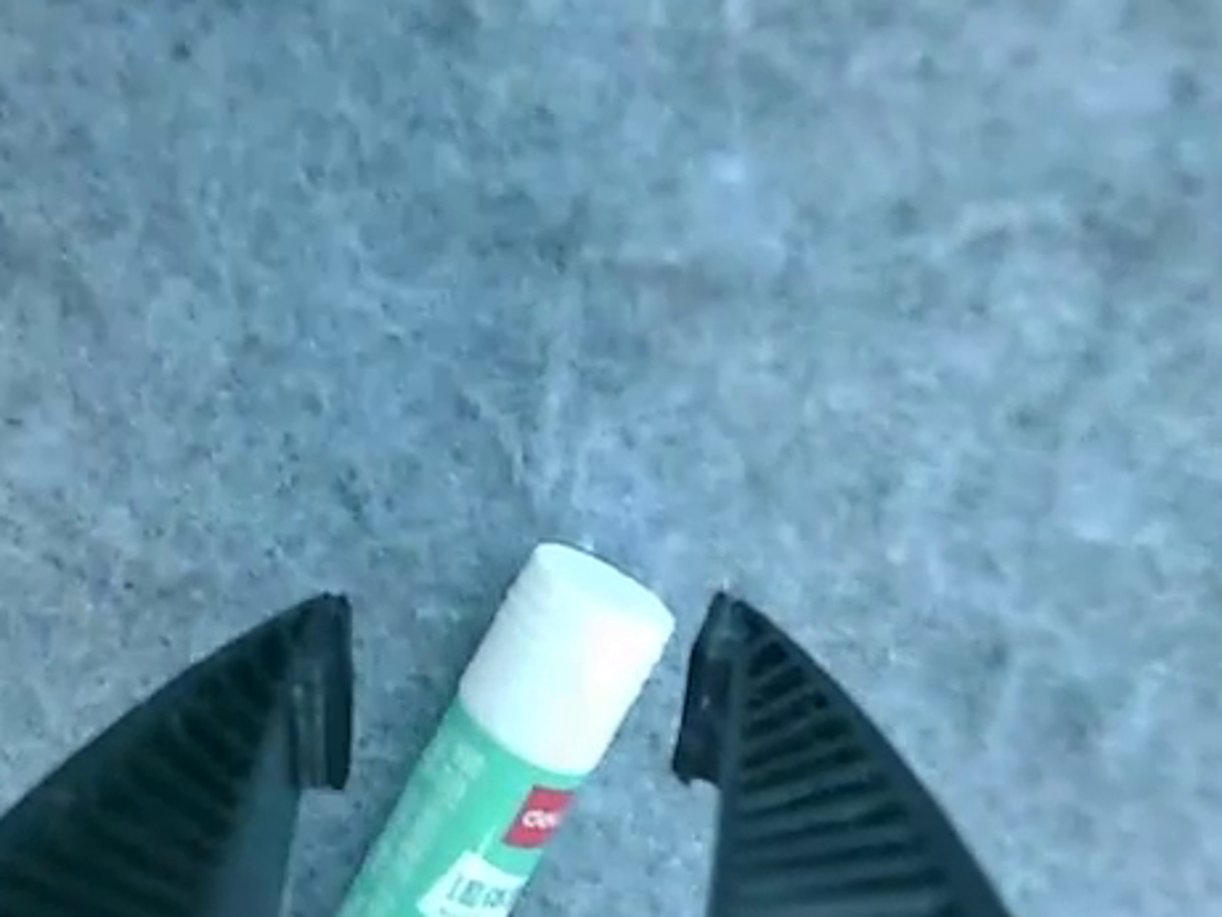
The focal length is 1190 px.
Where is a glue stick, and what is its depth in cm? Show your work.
Position in the image: (473, 836)
Edge pixels: (406, 785), (540, 860)
Apparent size = √((540 - 406)² + (860 - 785)²) = 154 px
Actual size ≈ 1.9 cm
Depth = focal length · actual size / apparent size = 1190 · 1.9 / 154 = 14.7 cm
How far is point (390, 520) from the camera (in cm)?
16.0
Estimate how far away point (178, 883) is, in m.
0.090
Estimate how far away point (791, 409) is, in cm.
15.1
